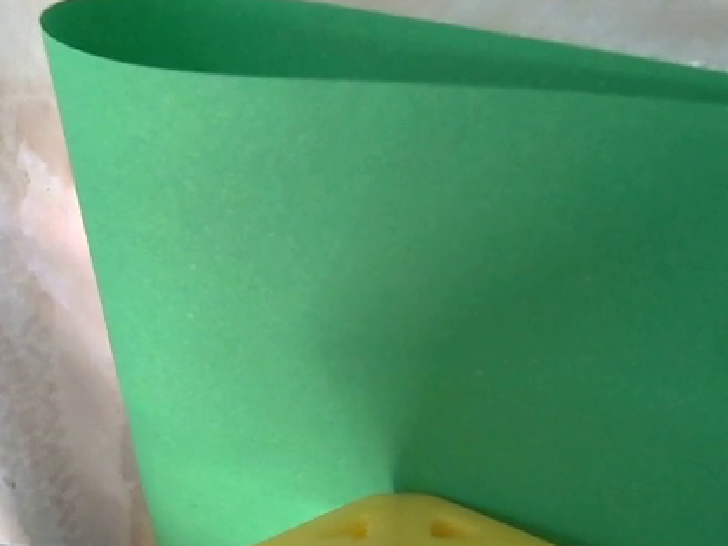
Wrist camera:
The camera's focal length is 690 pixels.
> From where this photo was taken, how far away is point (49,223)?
13.6 cm
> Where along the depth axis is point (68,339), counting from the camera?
14.4 cm
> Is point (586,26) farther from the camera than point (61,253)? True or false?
false
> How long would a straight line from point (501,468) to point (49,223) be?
10.1 cm
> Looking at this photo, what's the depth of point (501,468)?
7.9 cm
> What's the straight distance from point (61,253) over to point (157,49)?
6.0 cm
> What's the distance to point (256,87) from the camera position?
7.9 cm
